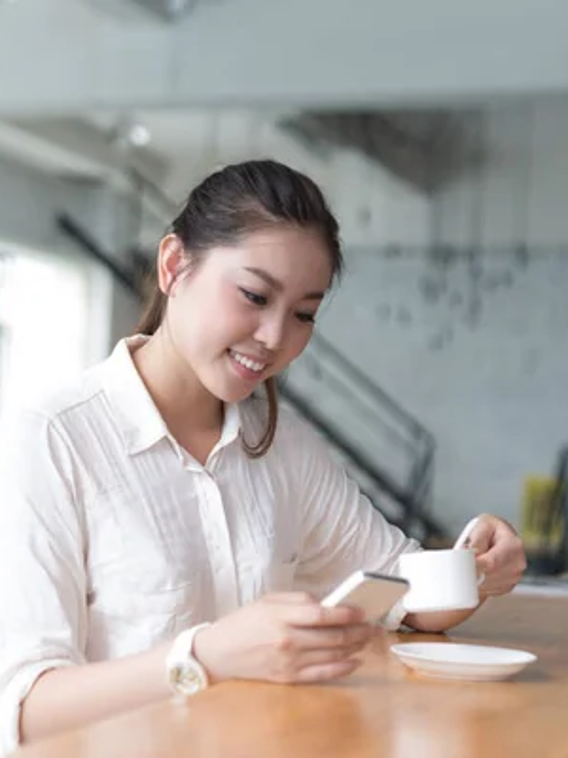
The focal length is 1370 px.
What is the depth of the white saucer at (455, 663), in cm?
163.5
